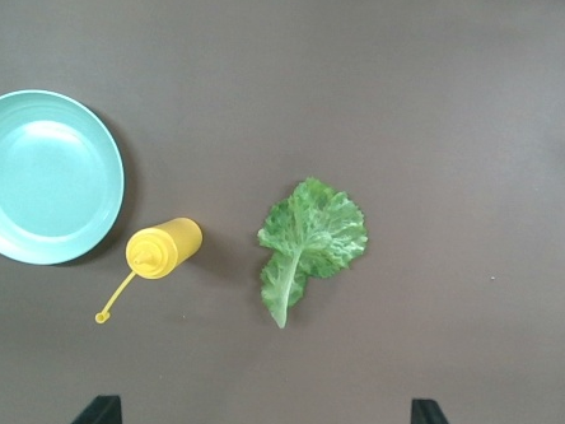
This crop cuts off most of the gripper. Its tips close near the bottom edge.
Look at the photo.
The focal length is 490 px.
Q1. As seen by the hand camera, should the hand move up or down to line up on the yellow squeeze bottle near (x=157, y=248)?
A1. up

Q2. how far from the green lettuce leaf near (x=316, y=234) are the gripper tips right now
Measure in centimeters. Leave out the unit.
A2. 41.5

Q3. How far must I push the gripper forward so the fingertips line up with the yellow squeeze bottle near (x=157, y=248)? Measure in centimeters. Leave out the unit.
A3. 28.5

